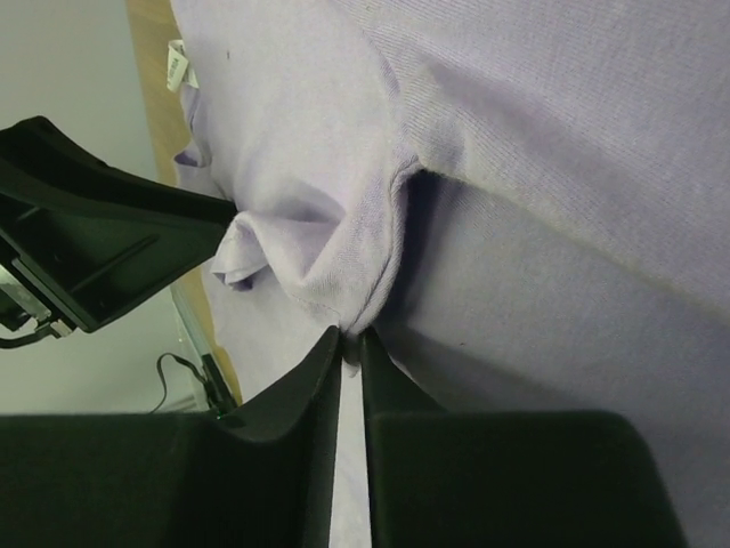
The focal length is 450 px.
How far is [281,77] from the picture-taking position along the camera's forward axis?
0.539ft

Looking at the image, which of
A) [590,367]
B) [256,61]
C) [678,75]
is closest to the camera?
[678,75]

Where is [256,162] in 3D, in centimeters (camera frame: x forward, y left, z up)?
(20.9, 5.2, 5.3)

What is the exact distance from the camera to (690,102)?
61 mm

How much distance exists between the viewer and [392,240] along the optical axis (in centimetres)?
11.7

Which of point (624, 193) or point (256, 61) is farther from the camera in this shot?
point (256, 61)

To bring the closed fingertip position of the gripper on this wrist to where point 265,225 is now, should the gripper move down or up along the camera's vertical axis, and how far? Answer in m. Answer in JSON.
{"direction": "up", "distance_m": 0.038}

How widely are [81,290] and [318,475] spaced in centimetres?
19.4

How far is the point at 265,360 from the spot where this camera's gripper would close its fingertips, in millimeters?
163

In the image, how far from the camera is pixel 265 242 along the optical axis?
15.6 cm

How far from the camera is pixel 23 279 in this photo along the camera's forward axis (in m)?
0.212

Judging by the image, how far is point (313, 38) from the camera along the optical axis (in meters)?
0.138

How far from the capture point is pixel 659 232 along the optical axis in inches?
2.65

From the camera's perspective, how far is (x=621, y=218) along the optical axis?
0.230 feet

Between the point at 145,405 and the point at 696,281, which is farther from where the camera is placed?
the point at 145,405

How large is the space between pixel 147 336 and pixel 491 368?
712mm

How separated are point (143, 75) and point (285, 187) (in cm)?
36.7

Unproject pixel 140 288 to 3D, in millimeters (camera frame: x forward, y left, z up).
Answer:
(234, 120, -6)

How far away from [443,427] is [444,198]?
81mm

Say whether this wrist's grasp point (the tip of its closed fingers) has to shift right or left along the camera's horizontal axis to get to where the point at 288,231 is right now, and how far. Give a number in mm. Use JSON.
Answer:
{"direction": "left", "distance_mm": 21}

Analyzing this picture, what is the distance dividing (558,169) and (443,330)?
0.059 m

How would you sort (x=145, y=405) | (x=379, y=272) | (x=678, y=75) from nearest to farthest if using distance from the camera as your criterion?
1. (x=678, y=75)
2. (x=379, y=272)
3. (x=145, y=405)

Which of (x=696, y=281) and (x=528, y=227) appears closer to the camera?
(x=696, y=281)

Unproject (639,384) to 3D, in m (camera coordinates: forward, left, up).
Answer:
(0.079, -0.048, -0.019)

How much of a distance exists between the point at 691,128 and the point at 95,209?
0.225 metres

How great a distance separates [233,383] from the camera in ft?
1.458

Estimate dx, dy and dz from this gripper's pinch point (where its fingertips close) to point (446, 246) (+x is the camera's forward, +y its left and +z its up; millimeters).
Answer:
(-37, -26, 27)
